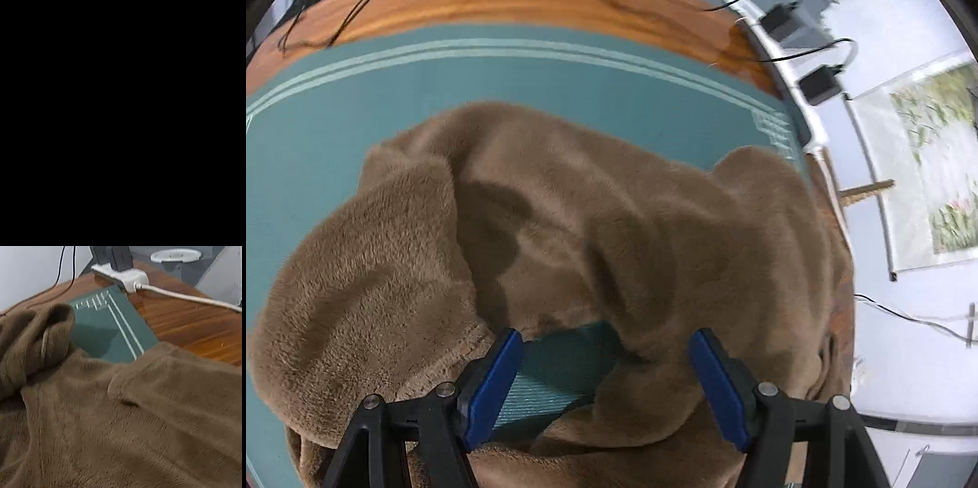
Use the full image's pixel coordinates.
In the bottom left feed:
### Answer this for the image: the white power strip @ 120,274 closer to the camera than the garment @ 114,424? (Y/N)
N

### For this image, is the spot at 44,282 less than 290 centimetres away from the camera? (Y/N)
Y

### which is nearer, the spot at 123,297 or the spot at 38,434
spot at 38,434

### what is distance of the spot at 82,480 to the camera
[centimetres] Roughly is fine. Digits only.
17

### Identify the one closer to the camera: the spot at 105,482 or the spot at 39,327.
spot at 105,482

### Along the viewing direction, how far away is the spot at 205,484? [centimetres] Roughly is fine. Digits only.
16

